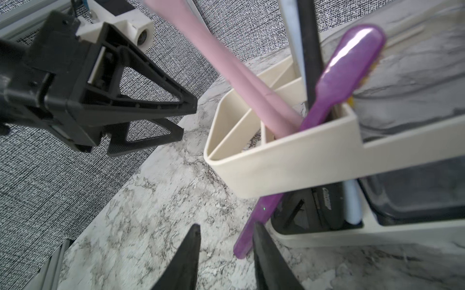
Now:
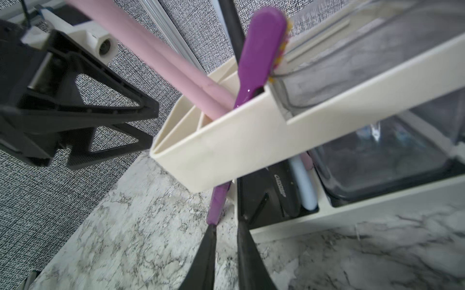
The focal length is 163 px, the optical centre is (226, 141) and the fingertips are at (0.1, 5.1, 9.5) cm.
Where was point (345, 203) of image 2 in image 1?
[393, 222]
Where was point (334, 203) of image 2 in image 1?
[381, 220]
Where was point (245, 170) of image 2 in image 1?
[302, 184]
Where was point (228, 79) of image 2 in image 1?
[286, 86]
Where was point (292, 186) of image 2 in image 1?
[341, 201]
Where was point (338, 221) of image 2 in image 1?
[384, 240]
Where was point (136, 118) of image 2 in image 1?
[176, 114]
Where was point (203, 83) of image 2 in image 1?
[264, 90]
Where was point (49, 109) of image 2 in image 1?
[105, 104]
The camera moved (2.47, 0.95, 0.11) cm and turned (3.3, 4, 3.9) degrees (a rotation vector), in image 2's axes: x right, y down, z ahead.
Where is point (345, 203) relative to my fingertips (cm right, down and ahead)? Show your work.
Same point in image 1: (393, 222)
Lens distortion: small
With the camera's turn undone = (393, 222) rotated by (-3.3, -4, -3.9) degrees = (380, 217)
Shift in x = 380 - 345 = 35 px
Pixels from centre = 380 - 226 = 154 px
Depth = (focal length × move right - pixels from centre × move ahead) / shift = (163 × 2.47 - 154 × 0.11) / 35 = (402.61 - 16.94) / 35 = 385.67 / 35 = 11.0 cm
Right of the camera ≈ 8.1 cm
Down from the camera ≈ 4.0 cm
From the fingertips = (right, down, depth) - fingertips = (8.1, 4.0, 11.0) - (0.1, 5.1, 9.5) = (8.0, -1.1, 1.5) cm
Between the fingers? no
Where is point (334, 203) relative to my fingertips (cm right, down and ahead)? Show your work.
Same point in image 1: (381, 220)
Lens distortion: small
With the camera's turn undone = (381, 220) rotated by (-3.3, -4, -3.9) degrees = (369, 216)
Shift in x = 369 - 334 = 35 px
Pixels from centre = 369 - 226 = 143 px
Depth = (focal length × move right - pixels from centre × move ahead) / shift = (163 × 2.47 - 143 × 0.11) / 35 = (402.61 - 15.73) / 35 = 386.88 / 35 = 11.1 cm
Right of the camera ≈ 7.4 cm
Down from the camera ≈ 4.0 cm
From the fingertips = (right, down, depth) - fingertips = (7.4, 4.0, 11.1) - (0.1, 5.1, 9.5) = (7.3, -1.1, 1.6) cm
Between the fingers? no
